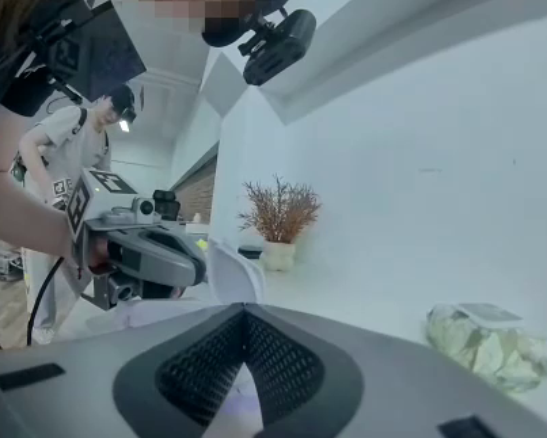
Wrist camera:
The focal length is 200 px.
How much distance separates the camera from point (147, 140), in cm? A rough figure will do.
roughly 462 cm
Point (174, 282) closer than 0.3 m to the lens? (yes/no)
yes
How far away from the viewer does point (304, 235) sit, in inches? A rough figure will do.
roughly 29 in
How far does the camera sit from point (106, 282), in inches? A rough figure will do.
roughly 7 in
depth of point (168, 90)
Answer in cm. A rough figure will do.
roughly 317 cm
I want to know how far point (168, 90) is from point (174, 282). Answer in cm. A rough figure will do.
roughly 435 cm
